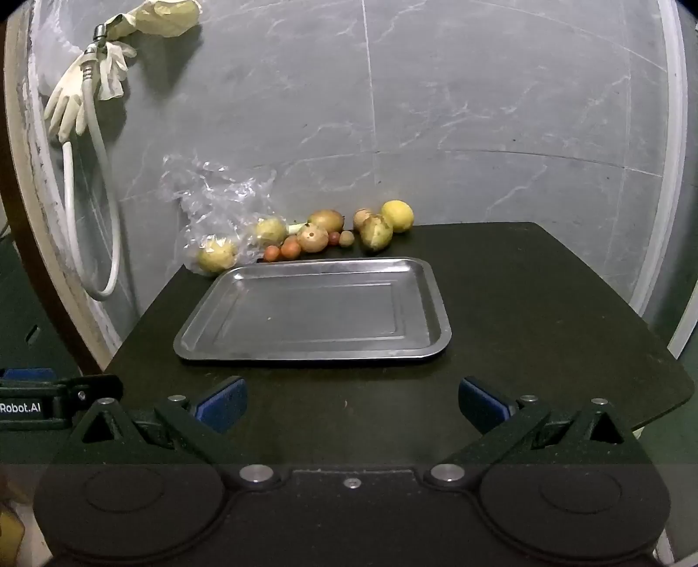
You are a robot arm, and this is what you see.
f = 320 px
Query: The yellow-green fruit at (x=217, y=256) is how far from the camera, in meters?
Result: Roughly 0.474 meters from the viewpoint.
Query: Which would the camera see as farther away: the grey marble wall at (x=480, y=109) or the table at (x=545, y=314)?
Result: The grey marble wall is the more distant one.
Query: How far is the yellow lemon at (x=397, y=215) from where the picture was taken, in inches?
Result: Roughly 22.4 inches from the viewpoint.
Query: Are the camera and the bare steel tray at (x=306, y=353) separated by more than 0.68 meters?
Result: no
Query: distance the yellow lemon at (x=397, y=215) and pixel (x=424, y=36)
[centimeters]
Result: I get 34.6 centimeters.
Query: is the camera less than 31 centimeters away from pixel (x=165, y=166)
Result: no
